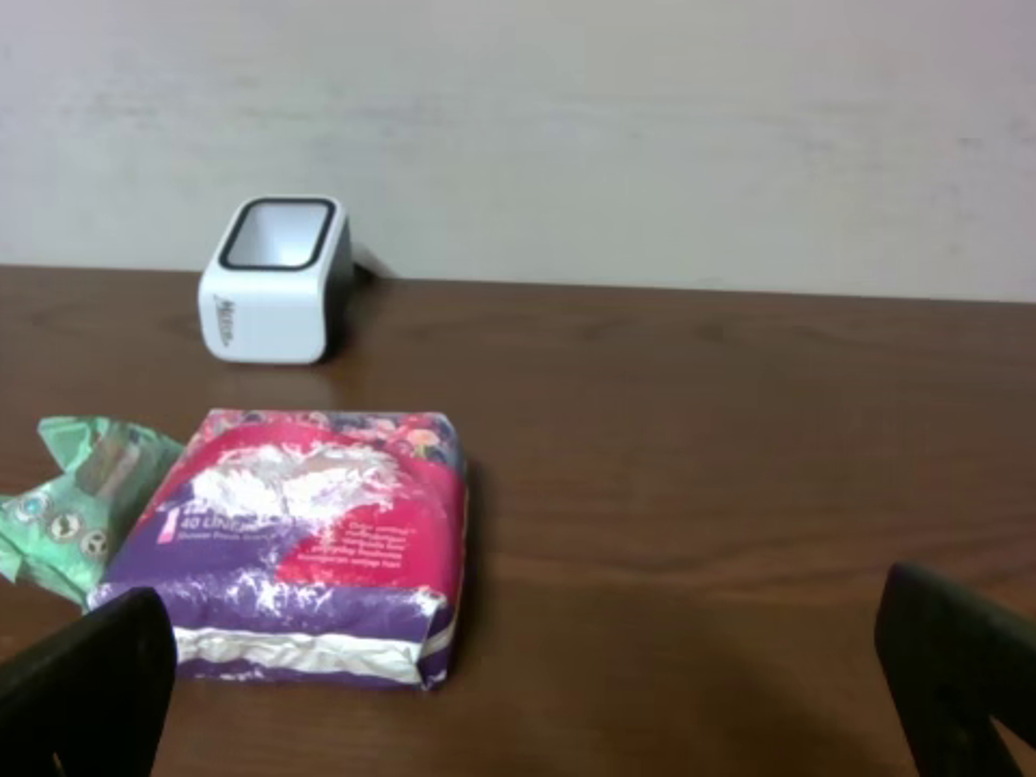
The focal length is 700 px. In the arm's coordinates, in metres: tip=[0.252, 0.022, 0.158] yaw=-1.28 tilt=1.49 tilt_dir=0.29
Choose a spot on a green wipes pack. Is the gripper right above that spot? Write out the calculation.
Green wipes pack: at (48, 532)
Where the gripper would land: below the image
Gap right in the image: about -0.193 m
Gap up in the image: about 0.156 m
Image right, in the arm's axes = (cos(yaw), sin(yaw)) = (cos(-1.28), sin(-1.28)) = (0.287, -0.958)
Image up, in the arm's axes = (-sin(yaw), cos(yaw)) = (0.958, 0.287)
Move = gap right * image right + gap up * image up = -0.193 * (0.287, -0.958) + 0.156 * (0.958, 0.287) = (0.094, 0.230) m
New position = tip + move = (0.252, 0.022) + (0.094, 0.230) = (0.346, 0.252) m
Distance to move = sqrt(0.094^2 + 0.230^2) = 0.248 m
Lined up (within 0.02 m)? 0.248 >= 0.02, so no
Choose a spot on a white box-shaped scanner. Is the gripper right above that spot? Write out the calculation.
White box-shaped scanner: at (279, 277)
Where the gripper would land: below the image
Gap right in the image: about -0.157 m
Gap up in the image: about 0.378 m
Image right, in the arm's axes = (cos(yaw), sin(yaw)) = (cos(-1.28), sin(-1.28)) = (0.287, -0.958)
Image up, in the arm's axes = (-sin(yaw), cos(yaw)) = (0.958, 0.287)
Move = gap right * image right + gap up * image up = -0.157 * (0.287, -0.958) + 0.378 * (0.958, 0.287) = (0.317, 0.259) m
New position = tip + move = (0.252, 0.022) + (0.317, 0.259) = (0.569, 0.281) m
Distance to move = sqrt(0.317^2 + 0.259^2) = 0.409 m
Lined up (within 0.02 m)? 0.409 >= 0.02, so no
